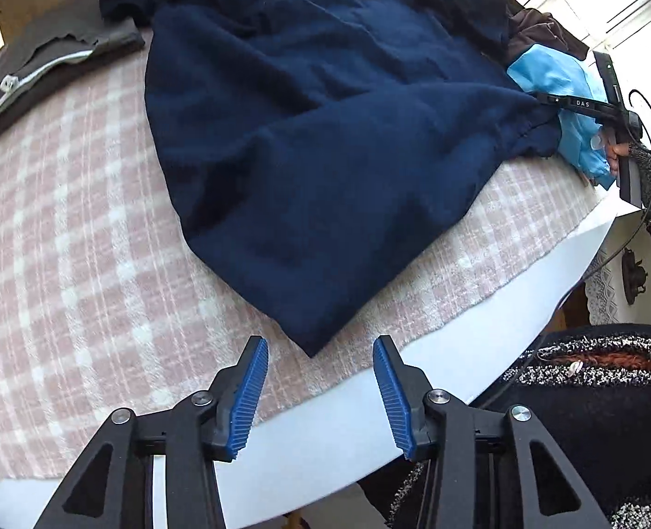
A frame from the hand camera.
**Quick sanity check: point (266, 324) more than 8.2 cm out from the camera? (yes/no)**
yes

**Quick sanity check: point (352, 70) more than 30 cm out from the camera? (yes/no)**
no

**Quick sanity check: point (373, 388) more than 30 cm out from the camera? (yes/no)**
no

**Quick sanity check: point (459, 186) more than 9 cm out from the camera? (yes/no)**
yes

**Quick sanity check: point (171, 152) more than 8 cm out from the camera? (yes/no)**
yes

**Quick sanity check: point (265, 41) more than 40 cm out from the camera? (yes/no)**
no

